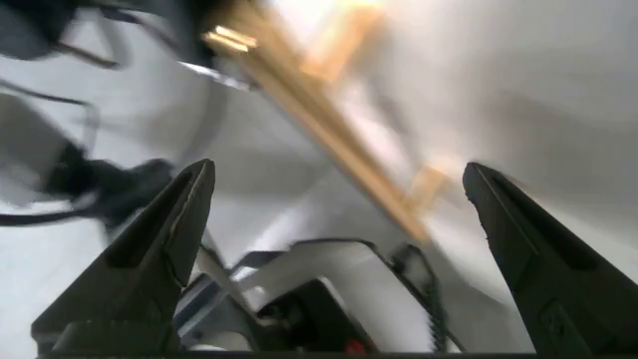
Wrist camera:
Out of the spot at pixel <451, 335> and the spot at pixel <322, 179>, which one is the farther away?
the spot at pixel <322, 179>
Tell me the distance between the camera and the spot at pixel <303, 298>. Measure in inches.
about 27.8 inches
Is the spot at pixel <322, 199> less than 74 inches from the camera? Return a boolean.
true
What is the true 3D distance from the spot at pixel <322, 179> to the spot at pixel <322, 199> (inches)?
about 2.4 inches
